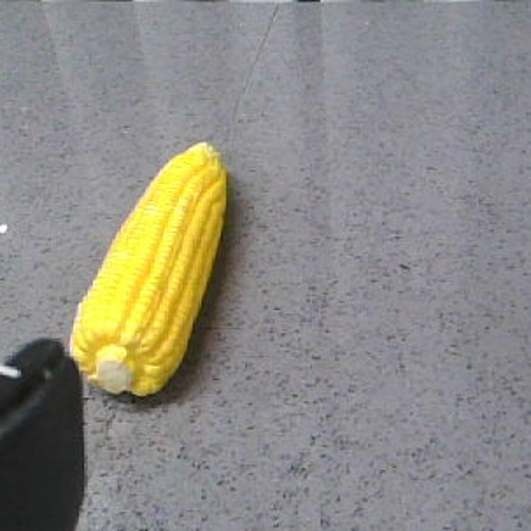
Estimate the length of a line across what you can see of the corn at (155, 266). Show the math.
True size ~ 4.7 cm
Endpoints: (113, 245), (204, 291)
Apparent size = sqrt((204 - 113)**2 + (291 - 245)**2) = 102 px
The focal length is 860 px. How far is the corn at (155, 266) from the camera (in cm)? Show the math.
Depth = focal length * true size / apparent size = 860 * 4.7 / 102 = 39.6 cm
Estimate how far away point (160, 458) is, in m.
0.35
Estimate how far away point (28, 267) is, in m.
0.46
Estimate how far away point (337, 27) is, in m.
0.71
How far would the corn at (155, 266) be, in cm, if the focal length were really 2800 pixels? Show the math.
Depth = focal length * true size / apparent size = 2800 * 4.7 / 102 = 129.0 cm
